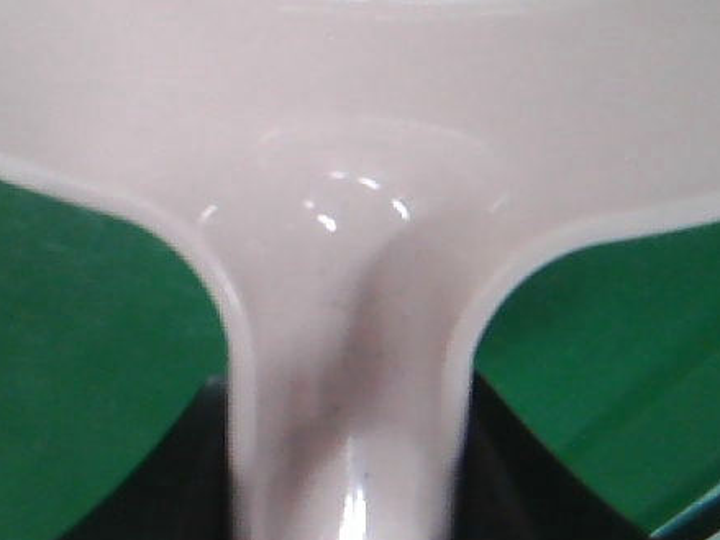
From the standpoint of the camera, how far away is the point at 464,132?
13.3 cm

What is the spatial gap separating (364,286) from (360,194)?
0.018 metres

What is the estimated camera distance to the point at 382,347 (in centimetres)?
10.7

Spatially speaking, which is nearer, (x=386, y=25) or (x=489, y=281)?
(x=489, y=281)

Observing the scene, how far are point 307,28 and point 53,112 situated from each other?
51 mm

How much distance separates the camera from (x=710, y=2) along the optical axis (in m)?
0.118

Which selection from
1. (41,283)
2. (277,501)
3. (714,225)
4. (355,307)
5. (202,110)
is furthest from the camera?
(41,283)

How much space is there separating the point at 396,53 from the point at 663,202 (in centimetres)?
5.3

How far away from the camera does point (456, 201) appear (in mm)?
119

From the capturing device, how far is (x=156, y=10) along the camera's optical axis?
0.464 feet

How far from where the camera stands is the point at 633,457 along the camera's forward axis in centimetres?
22.5

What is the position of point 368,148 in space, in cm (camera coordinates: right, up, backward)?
(0.1, 2.0, -13.3)

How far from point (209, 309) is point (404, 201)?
0.336 feet

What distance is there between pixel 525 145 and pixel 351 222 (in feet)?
0.104

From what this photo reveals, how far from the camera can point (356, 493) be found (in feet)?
0.357

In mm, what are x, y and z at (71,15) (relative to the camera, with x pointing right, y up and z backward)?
(-44, 39, -121)

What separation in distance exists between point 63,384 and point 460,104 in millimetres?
147

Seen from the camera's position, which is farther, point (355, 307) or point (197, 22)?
point (197, 22)

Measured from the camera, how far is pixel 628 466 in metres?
0.227

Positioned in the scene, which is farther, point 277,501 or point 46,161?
point 46,161

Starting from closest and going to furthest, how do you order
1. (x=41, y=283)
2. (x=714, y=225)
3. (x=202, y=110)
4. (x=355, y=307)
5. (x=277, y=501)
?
(x=277, y=501) → (x=355, y=307) → (x=202, y=110) → (x=714, y=225) → (x=41, y=283)

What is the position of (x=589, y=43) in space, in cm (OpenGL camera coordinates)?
(3.8, 3.8, -13.4)

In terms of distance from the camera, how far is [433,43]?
0.484 ft
